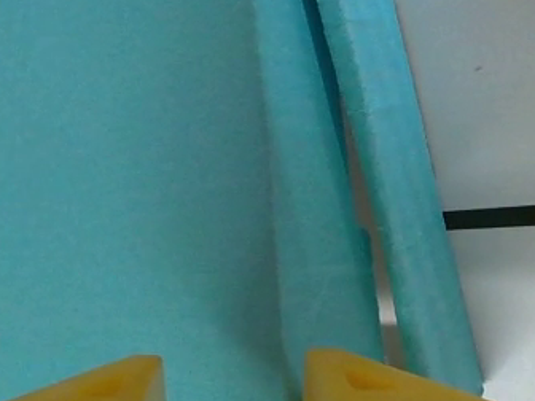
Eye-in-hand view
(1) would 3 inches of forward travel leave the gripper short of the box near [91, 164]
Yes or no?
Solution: no
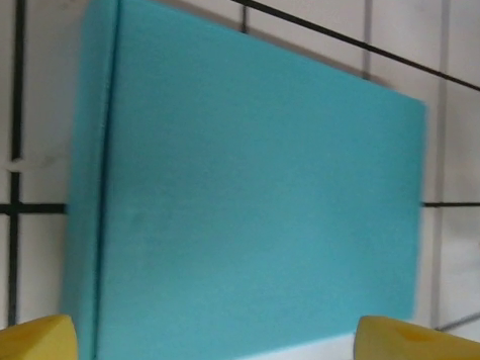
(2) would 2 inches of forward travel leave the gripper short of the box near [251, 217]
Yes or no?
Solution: yes
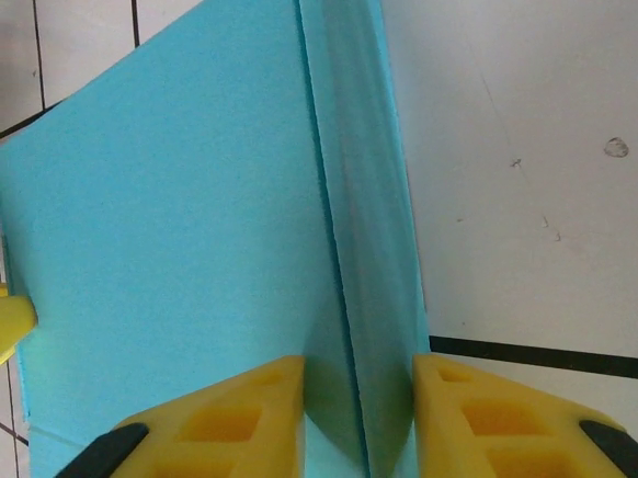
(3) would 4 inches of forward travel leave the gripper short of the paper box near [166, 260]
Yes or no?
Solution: no
